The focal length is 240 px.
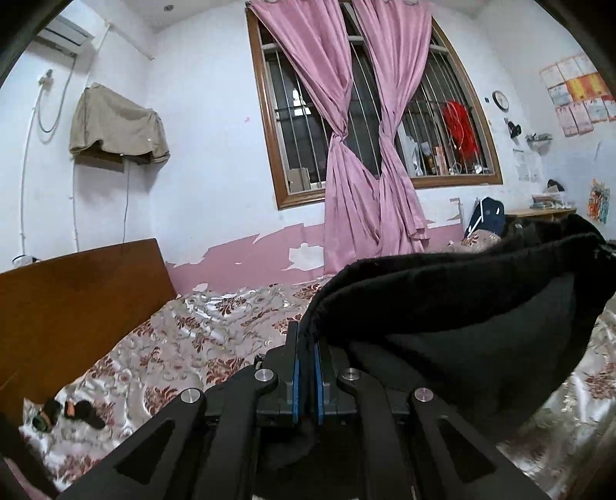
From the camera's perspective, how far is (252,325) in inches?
31.45

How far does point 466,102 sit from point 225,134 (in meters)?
1.895

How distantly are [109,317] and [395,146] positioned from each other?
1.901 metres

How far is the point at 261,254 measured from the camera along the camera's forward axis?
4.772 ft

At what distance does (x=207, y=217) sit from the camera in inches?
55.56

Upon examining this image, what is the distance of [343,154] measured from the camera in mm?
1302

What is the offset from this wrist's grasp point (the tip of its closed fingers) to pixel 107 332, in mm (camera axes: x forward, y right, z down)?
(647, -893, 257)

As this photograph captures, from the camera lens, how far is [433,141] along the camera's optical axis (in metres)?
1.335

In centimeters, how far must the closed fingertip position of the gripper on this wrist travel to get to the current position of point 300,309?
72.2

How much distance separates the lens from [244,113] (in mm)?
1276

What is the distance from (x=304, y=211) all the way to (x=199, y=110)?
1064 millimetres

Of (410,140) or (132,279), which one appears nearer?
(132,279)

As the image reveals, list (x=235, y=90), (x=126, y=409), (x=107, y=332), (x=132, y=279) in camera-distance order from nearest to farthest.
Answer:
(x=126, y=409), (x=107, y=332), (x=132, y=279), (x=235, y=90)

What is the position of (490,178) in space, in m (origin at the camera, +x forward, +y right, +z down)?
(1.293, 1.416, -0.686)

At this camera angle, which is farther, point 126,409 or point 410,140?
point 410,140

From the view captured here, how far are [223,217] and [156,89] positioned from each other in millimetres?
1322

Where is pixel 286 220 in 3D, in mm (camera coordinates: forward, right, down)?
(1412, -108, -291)

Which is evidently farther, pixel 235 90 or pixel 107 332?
pixel 235 90

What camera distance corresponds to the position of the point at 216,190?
1.379 m

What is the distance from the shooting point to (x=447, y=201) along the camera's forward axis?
1.350 metres

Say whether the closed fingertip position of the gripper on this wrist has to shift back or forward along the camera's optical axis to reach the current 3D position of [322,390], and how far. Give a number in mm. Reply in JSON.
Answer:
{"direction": "back", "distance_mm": 58}

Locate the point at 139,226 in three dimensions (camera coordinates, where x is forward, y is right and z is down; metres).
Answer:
(1.239, -1.052, -0.270)

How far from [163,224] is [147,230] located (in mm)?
129

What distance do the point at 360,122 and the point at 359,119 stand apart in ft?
0.069

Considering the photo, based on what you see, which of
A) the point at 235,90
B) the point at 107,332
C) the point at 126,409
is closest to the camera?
the point at 126,409

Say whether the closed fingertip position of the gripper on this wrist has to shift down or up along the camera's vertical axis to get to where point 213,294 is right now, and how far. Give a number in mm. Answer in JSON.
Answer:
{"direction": "down", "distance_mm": 114}

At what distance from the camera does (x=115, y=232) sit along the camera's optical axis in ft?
3.306
